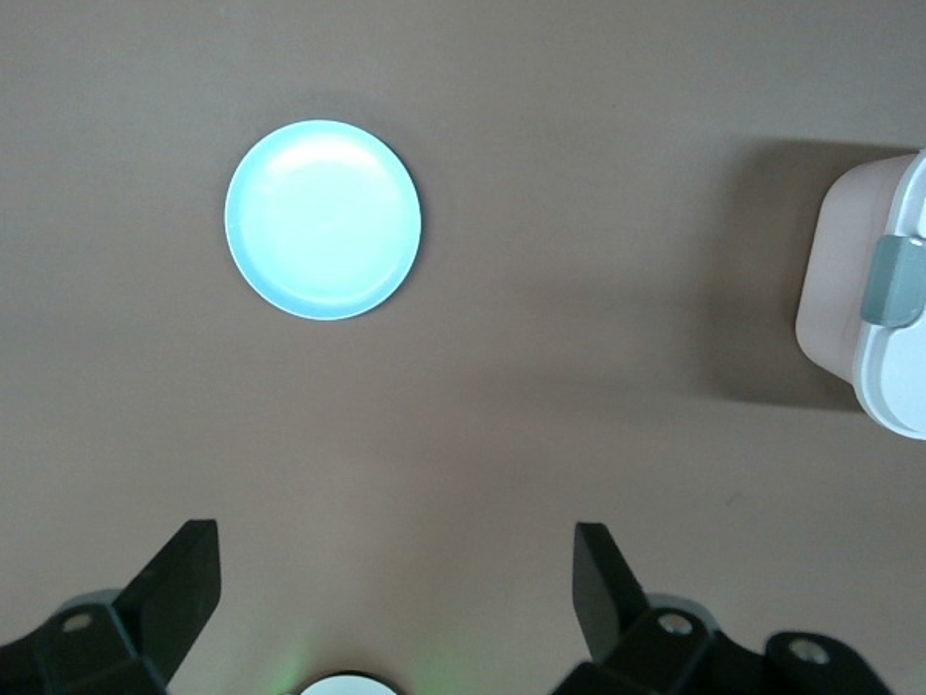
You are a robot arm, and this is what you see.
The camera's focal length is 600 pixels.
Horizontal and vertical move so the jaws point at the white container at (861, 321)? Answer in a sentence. For the TCP to aim directly at the white container at (861, 321), the required in-plane correction is 0.333 meters to the right and 0.042 meters up.
